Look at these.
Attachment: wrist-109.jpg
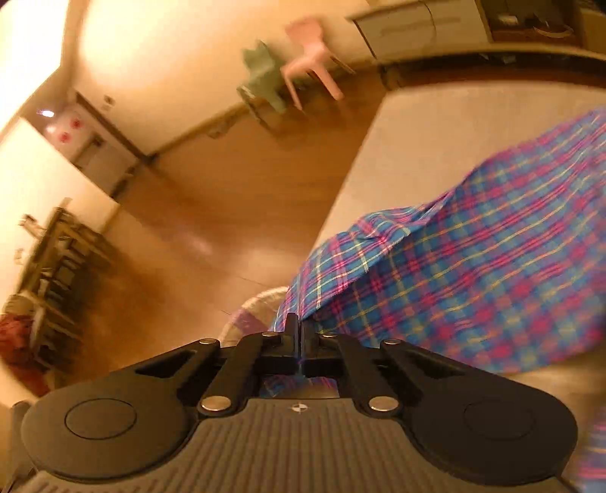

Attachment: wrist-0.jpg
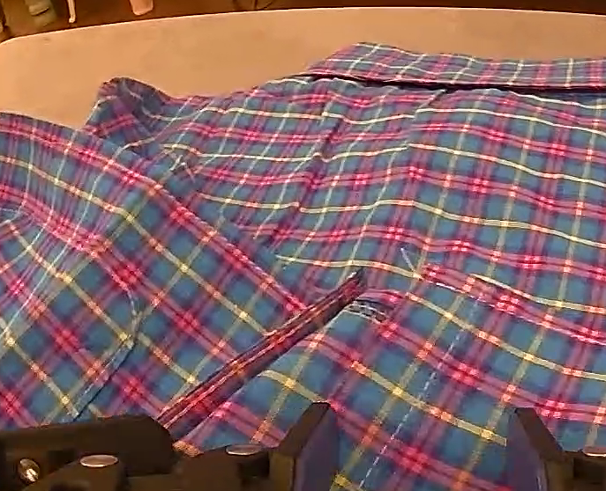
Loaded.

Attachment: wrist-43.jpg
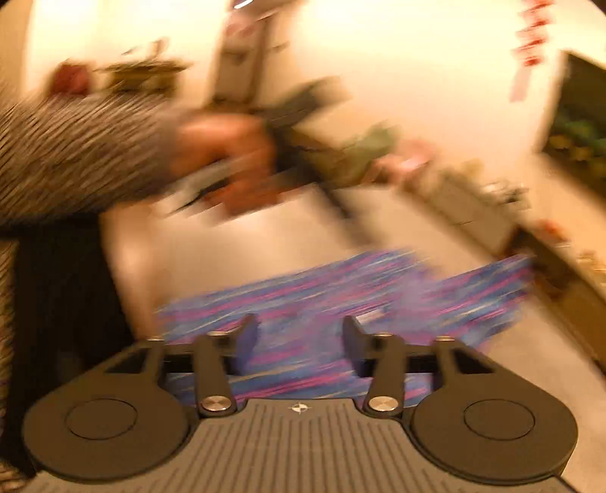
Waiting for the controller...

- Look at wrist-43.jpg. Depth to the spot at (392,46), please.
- 2.13 meters
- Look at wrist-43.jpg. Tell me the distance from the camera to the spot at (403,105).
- 2.23 meters
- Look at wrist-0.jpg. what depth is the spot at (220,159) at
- 0.37 meters
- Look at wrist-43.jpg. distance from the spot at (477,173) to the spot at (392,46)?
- 1.53 meters
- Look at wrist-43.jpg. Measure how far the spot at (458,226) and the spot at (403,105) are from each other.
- 1.32 meters
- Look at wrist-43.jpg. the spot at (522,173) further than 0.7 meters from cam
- yes
